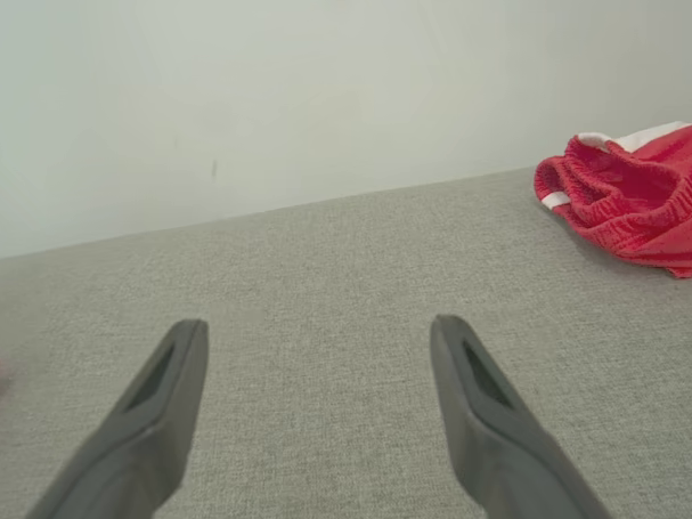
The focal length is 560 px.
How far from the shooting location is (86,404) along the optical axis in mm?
263

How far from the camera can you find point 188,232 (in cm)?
45.1

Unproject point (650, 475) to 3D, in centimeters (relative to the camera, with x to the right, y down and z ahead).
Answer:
(10.8, 7.6, 18.9)

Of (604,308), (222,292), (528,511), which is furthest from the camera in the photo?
(222,292)

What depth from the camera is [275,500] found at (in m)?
0.20

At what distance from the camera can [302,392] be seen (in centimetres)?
24.9

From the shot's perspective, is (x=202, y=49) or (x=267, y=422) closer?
(x=267, y=422)

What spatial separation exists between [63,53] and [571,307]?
21.22 inches

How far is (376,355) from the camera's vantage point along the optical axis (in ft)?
0.86

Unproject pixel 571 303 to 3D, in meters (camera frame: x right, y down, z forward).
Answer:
(0.112, 0.022, 0.277)

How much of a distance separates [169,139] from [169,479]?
22.38 inches

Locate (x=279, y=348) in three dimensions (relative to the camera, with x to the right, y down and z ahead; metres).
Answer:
(-0.034, 0.045, 0.279)

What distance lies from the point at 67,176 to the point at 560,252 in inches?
20.80

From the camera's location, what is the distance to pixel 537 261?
314 millimetres

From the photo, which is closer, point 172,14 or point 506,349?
point 506,349

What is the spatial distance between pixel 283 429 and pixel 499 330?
114mm

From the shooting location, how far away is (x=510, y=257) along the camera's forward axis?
1.057 feet

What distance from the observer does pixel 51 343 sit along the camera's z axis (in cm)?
31.5

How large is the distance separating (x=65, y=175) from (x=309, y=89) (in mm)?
284

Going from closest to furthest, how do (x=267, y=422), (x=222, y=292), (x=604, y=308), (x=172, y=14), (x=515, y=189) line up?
(x=267, y=422)
(x=604, y=308)
(x=222, y=292)
(x=515, y=189)
(x=172, y=14)

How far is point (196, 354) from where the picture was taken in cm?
10.1

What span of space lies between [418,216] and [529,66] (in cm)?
27.7

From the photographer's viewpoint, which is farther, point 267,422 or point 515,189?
point 515,189
